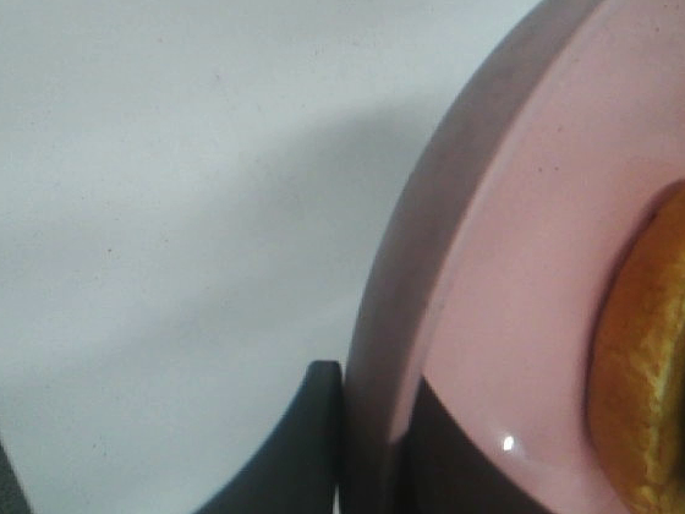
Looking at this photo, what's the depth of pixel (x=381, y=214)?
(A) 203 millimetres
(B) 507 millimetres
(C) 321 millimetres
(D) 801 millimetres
(C)
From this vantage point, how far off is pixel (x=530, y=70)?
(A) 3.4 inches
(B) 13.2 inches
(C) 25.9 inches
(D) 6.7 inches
(A)
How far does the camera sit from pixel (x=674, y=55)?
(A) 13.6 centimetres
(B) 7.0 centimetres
(A)
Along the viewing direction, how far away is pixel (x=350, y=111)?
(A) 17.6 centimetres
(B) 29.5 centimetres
(B)
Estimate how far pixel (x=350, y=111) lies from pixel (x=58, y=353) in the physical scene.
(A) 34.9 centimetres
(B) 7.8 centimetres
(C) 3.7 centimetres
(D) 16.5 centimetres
(D)
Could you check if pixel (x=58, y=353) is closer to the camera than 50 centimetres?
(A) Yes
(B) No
(A)
